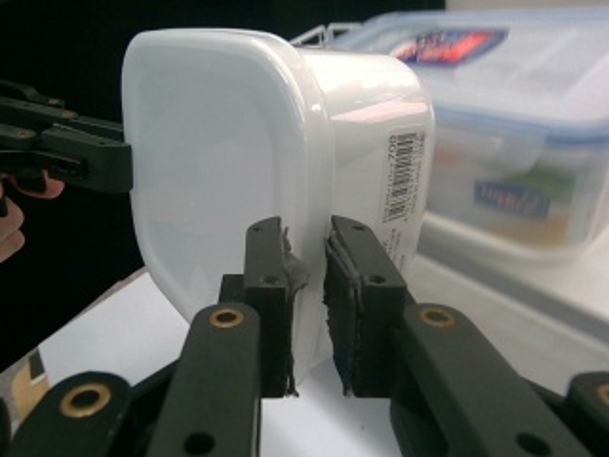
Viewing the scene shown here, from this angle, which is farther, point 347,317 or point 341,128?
point 341,128

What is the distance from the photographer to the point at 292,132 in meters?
0.103

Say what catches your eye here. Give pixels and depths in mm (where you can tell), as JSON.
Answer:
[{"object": "barcode label", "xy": [394, 176]}, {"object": "clear box", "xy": [554, 124]}, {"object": "tub", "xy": [231, 155], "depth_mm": 144}]

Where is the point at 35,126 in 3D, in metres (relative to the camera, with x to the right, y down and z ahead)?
(-0.140, -0.053, 0.203)

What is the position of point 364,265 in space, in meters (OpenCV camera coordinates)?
(0.011, 0.007, 0.082)

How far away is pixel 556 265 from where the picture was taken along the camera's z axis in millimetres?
188

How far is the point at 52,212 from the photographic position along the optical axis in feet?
3.723

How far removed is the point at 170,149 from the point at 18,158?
6.8 centimetres

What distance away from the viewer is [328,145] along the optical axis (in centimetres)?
10.5

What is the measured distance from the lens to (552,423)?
51 mm

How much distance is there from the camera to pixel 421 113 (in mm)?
138

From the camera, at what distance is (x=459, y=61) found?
207mm

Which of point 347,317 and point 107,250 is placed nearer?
point 347,317

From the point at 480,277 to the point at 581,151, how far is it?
2.88 inches

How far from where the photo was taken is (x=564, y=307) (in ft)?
0.578

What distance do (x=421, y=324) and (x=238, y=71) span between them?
0.292ft

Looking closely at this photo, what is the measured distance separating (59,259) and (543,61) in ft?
4.435

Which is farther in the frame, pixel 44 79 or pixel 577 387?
pixel 44 79
